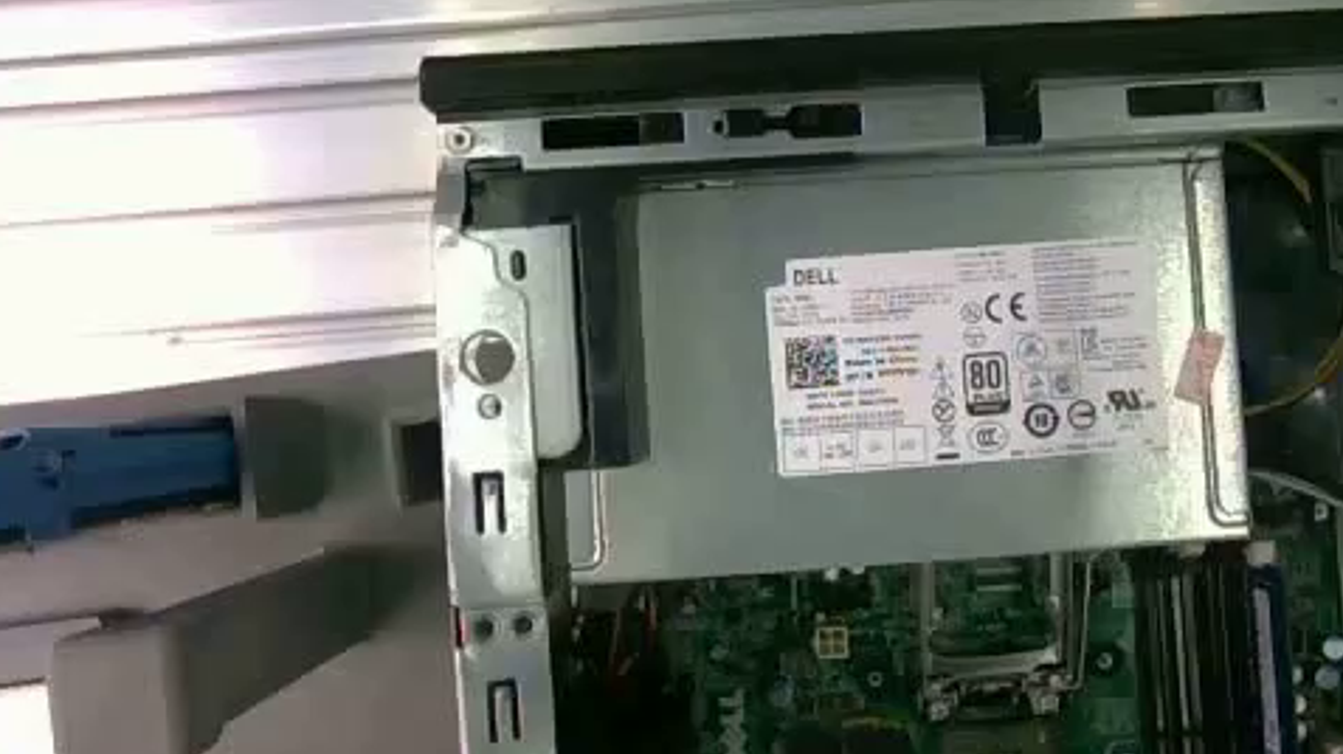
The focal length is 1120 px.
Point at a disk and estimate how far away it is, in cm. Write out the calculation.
Location: (57, 485)
Endpoints: (52, 429), (67, 532)
Size in the image = √((67 - 52)² + (532 - 429)²) = 104 px
Physical size ≈ 2.4 cm
Depth = focal length · physical size / size in the image = 1120 · 2.4 / 104 = 25.8 cm
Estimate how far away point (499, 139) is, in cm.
21.1
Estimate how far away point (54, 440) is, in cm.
25.1
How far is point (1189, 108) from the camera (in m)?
0.21
